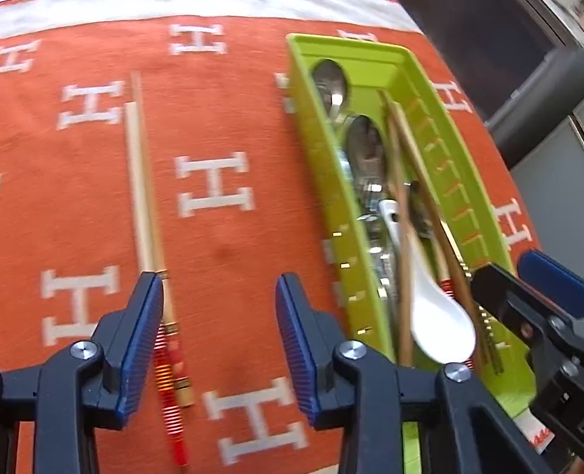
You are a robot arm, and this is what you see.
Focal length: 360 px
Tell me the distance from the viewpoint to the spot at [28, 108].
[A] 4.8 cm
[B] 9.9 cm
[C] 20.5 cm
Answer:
C
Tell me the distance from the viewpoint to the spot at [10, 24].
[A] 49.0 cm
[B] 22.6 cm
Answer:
B
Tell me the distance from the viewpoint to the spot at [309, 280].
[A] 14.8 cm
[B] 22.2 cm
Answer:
B
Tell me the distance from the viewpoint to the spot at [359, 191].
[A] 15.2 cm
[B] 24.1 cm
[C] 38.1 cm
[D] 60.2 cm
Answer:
B
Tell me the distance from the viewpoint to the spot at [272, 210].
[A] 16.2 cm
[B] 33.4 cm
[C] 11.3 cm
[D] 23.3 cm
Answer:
D
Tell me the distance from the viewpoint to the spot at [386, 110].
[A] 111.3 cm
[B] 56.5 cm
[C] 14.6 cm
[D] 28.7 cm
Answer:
D
